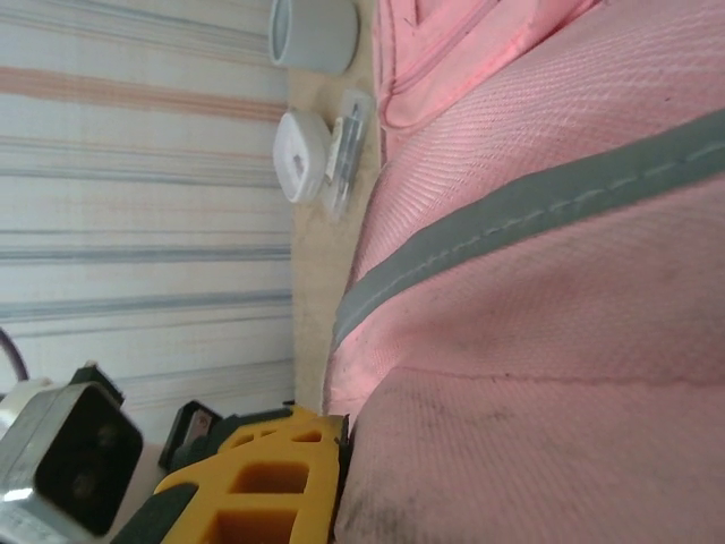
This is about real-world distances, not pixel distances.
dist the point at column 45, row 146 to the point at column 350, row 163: 42.0 cm
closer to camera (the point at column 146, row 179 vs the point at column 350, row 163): the point at column 350, row 163
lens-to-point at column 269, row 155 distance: 70.8 cm
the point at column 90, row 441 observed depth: 16.0 cm
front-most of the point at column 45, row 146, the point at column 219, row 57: the point at column 45, row 146
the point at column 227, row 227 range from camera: 68.8 cm
